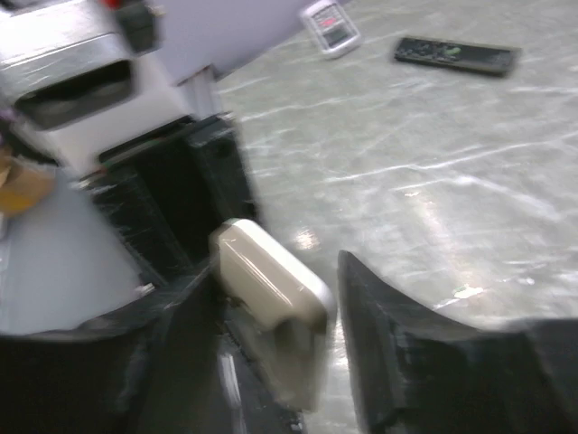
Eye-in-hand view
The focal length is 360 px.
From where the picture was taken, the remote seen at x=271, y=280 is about 10.8 centimetres away.
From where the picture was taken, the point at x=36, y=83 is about 11.1 centimetres away.
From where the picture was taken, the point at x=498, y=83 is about 42.6 centimetres away.
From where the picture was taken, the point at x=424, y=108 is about 45.3 centimetres away.
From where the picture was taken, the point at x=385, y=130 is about 46.2 centimetres away.
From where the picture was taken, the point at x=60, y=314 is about 55.4 centimetres away.
